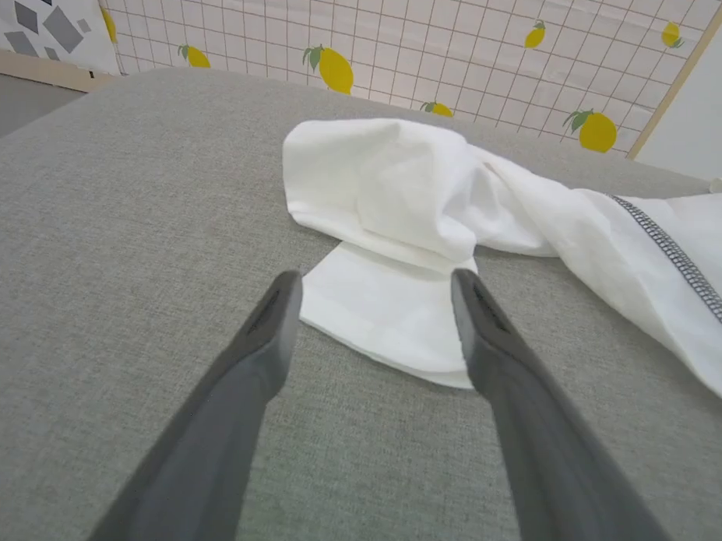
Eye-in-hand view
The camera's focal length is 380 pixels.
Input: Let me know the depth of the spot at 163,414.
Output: ~5.5 inches
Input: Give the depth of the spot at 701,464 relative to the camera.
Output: ~5.8 inches
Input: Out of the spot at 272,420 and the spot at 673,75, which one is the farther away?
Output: the spot at 673,75
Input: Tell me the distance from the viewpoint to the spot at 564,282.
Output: ~8.0 inches
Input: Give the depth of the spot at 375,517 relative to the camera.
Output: ~5.0 inches
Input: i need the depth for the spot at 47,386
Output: ~5.6 inches
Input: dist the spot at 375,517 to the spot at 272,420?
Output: ~1.9 inches
